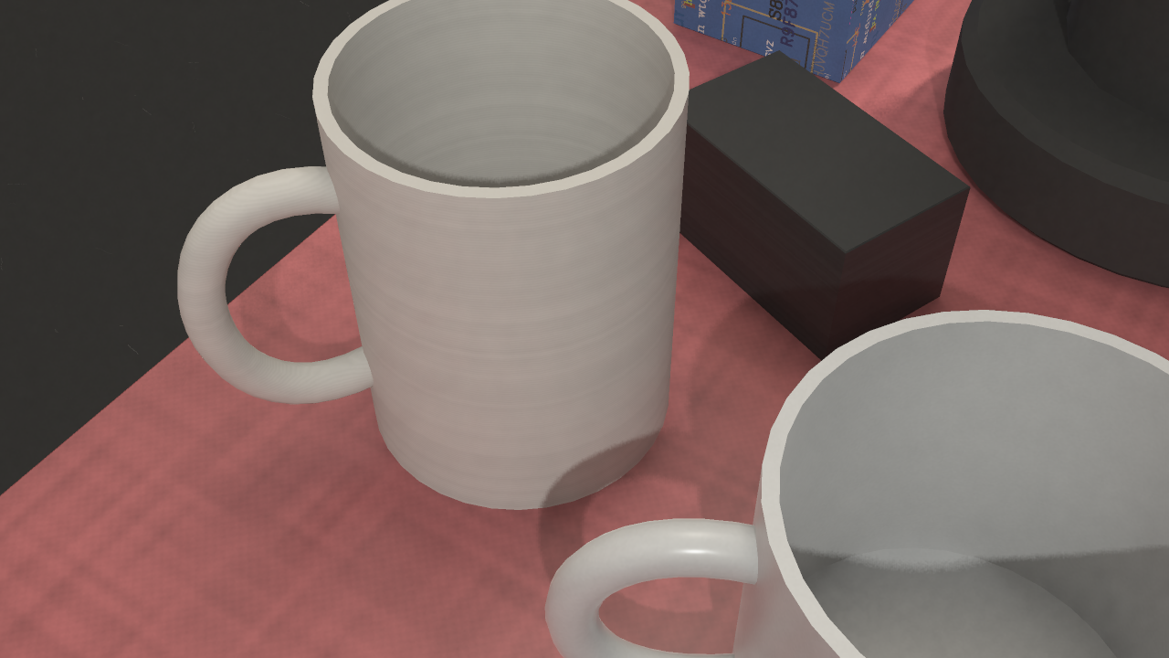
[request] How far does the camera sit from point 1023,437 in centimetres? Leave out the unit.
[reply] 26
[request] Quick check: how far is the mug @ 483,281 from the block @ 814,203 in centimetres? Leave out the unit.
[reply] 11
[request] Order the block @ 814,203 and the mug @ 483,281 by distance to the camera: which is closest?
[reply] mug
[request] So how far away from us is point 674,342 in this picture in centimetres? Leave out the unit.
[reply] 34
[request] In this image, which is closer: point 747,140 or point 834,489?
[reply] point 834,489
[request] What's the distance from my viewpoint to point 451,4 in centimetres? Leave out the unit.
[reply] 28
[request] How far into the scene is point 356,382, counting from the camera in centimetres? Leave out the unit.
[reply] 30
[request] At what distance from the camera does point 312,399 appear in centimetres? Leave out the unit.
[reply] 30
